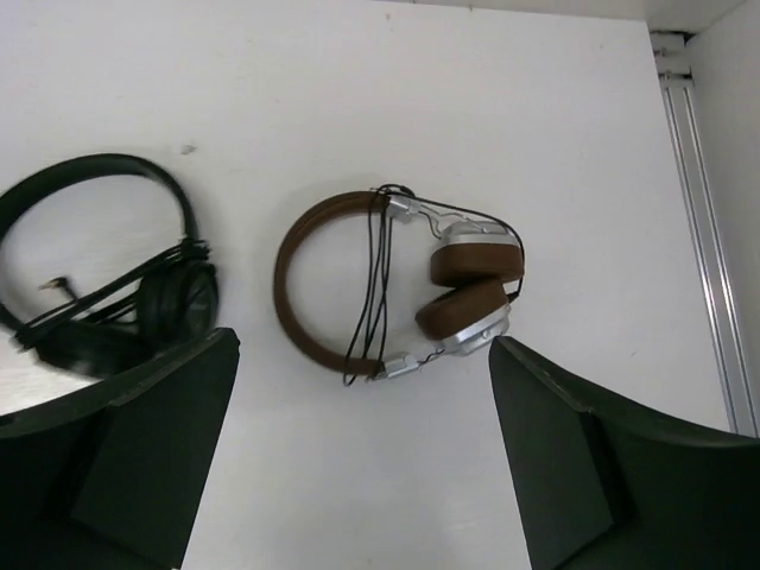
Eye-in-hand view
Query: Can the camera see the brown-and-silver headphones right now?
Result: yes
